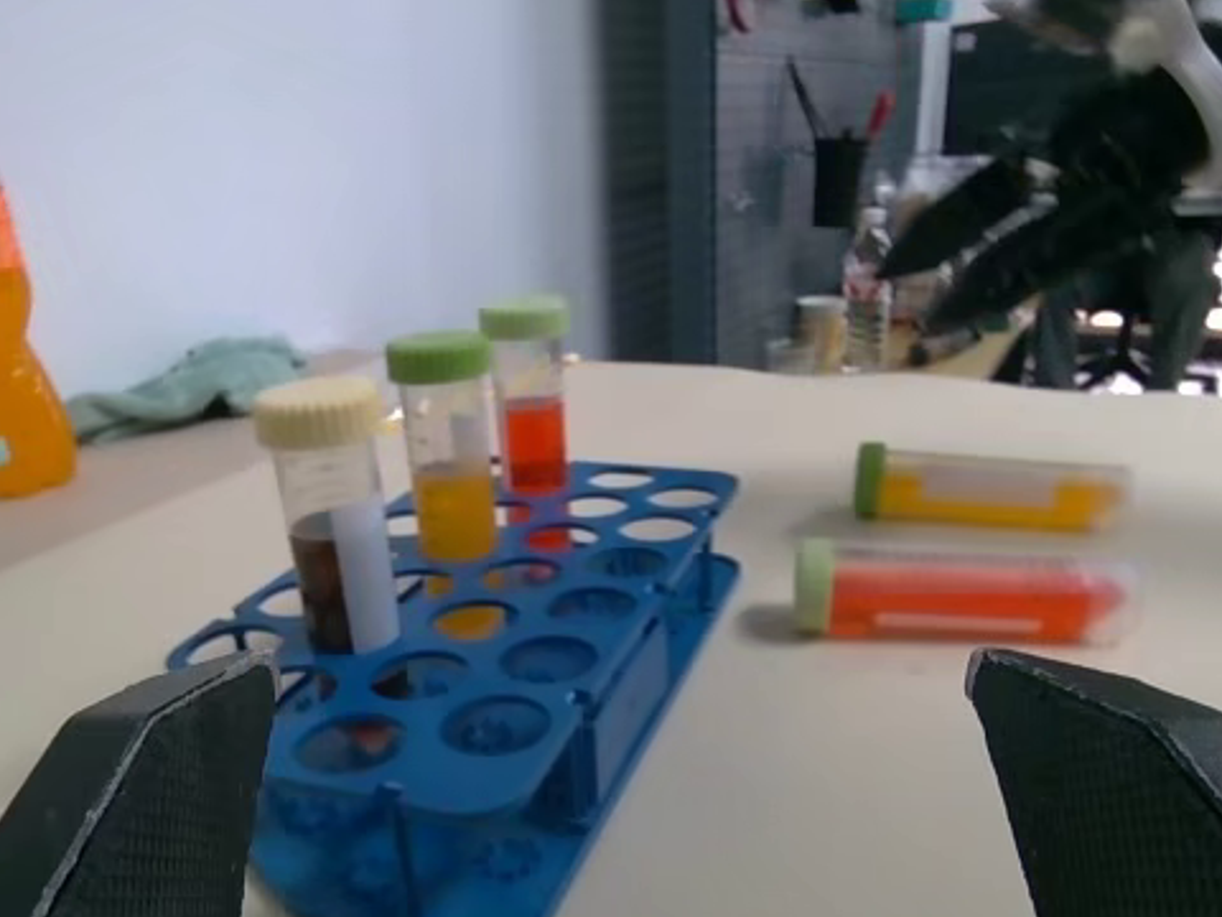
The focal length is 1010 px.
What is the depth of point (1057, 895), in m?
0.084
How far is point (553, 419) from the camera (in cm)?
40.2
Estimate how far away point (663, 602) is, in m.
0.312
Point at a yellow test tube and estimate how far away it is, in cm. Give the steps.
Position in the image: (955, 490)
Opposite edges: (857, 479), (1127, 497)
Apparent size = √((1127 - 857)² + (497 - 479)²) = 271 px
Actual size ≈ 11.5 cm
Depth = focal length · actual size / apparent size = 1010 · 11.5 / 271 = 42.9 cm
